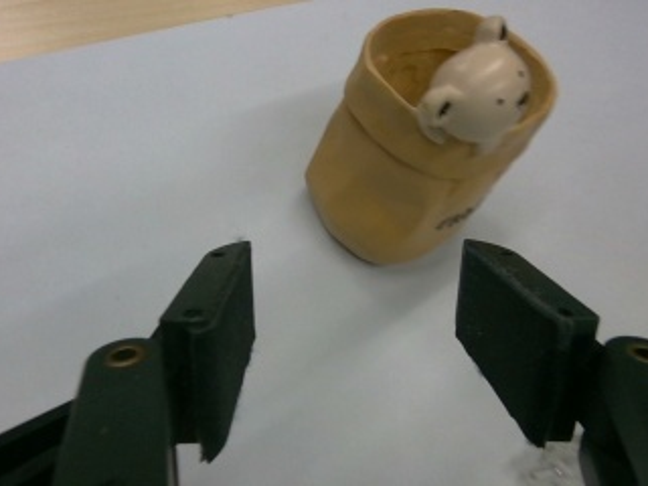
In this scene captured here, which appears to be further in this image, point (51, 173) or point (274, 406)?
point (51, 173)

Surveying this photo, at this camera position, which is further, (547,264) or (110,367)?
(547,264)

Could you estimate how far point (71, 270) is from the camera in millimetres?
172

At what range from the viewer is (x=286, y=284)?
18.6 cm

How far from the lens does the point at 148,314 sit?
6.61 inches

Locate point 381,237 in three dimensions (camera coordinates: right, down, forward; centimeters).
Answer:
(2.3, -0.2, 17.8)

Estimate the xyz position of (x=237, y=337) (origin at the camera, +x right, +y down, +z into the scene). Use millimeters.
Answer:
(-17, 18, 85)

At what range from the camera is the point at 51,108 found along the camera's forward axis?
0.21m

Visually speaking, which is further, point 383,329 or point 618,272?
point 618,272

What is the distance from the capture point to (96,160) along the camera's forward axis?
202 millimetres

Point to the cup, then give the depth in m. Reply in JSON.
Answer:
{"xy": [410, 173], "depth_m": 0.152}

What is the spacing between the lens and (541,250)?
0.726ft

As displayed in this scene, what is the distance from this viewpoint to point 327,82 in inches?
10.28

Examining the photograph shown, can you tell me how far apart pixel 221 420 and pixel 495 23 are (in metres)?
0.12

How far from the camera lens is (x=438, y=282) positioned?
0.655 feet

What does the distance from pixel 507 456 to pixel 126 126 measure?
22.2cm

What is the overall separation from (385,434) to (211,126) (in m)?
0.17

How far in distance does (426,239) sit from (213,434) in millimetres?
126
